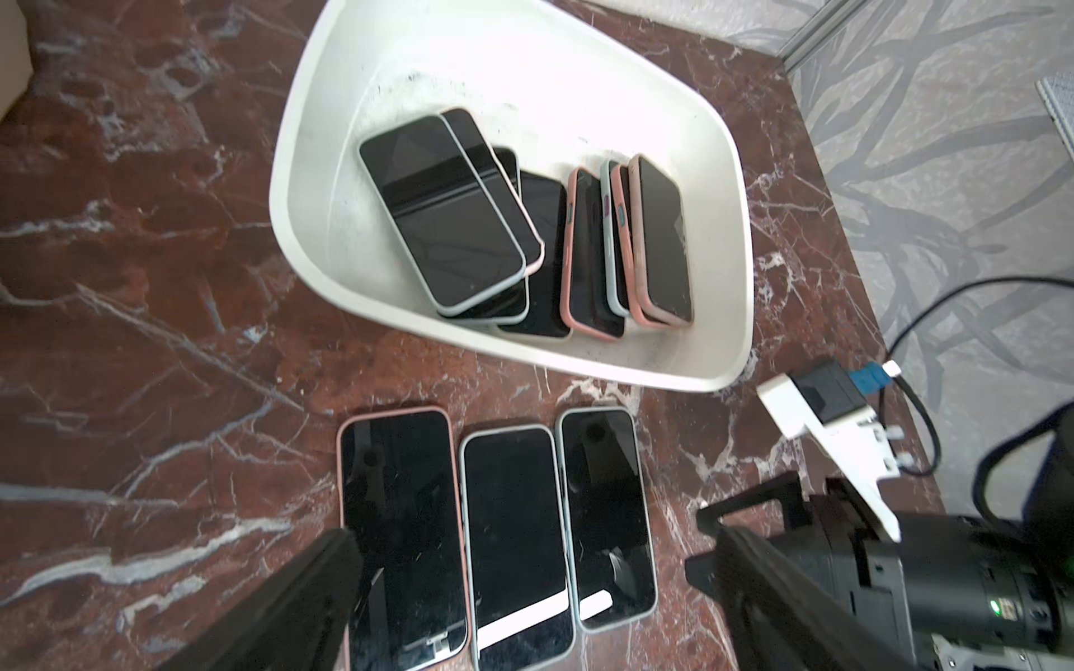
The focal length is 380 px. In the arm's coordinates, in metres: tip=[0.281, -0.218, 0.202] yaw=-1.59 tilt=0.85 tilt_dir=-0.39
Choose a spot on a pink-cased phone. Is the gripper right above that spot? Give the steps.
Pink-cased phone: at (427, 409)
Going straight down, the gripper lands at: (431, 494)
Gap right in the picture ≈ -0.007 m
Gap up in the picture ≈ 0.053 m
Picture right, in the arm's axes = (cos(yaw), sin(yaw)) = (cos(-1.59), sin(-1.59)) = (-0.019, -1.000)
Picture up, in the arm's axes = (-sin(yaw), cos(yaw)) = (1.000, -0.019)
Move = gap right * picture right + gap up * picture up = -0.007 * (-0.019, -1.000) + 0.053 * (1.000, -0.019) = (0.053, 0.006) m
New position = tip + move = (0.281, -0.218) + (0.053, 0.006) = (0.334, -0.212) m
Distance to move = sqrt(0.053^2 + 0.006^2) = 0.053 m
Lined up (within 0.02 m)? 0.053 >= 0.02, so no
